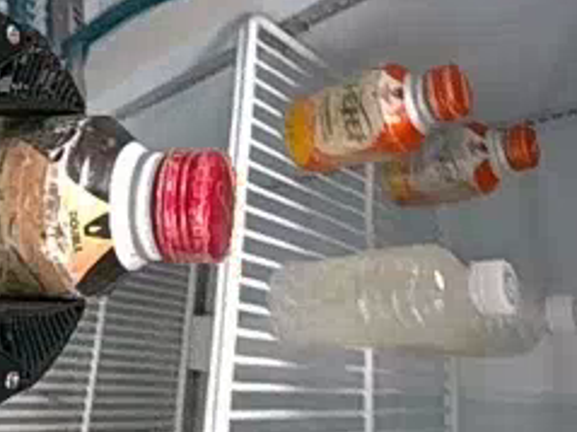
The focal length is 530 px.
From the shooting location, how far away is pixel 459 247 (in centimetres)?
62.0

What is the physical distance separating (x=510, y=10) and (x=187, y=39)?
265 mm

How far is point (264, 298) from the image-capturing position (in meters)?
0.37

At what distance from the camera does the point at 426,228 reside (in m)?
0.59

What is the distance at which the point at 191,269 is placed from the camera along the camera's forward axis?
0.94m

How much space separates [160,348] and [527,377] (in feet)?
1.83

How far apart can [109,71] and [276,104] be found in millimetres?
232

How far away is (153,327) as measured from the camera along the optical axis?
33.73 inches

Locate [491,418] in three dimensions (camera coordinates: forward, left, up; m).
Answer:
(0.555, -0.205, -0.207)

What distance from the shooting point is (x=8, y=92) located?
0.14 meters

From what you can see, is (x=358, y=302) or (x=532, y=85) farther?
(x=532, y=85)

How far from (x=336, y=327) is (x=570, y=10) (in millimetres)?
300

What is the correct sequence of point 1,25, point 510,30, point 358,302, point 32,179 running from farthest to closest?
point 510,30 → point 358,302 → point 32,179 → point 1,25

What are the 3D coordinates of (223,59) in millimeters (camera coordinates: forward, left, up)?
(484, 62, 147)

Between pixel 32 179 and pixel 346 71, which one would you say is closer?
pixel 32 179

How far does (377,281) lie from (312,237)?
0.381 ft

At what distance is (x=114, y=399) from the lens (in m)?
0.79

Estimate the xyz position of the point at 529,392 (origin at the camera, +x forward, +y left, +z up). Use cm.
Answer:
(53.2, -23.4, -17.2)

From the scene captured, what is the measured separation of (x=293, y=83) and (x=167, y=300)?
55.9 cm

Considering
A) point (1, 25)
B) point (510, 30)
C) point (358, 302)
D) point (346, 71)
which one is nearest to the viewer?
point (1, 25)

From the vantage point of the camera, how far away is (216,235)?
172 millimetres

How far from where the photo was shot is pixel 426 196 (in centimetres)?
50.1
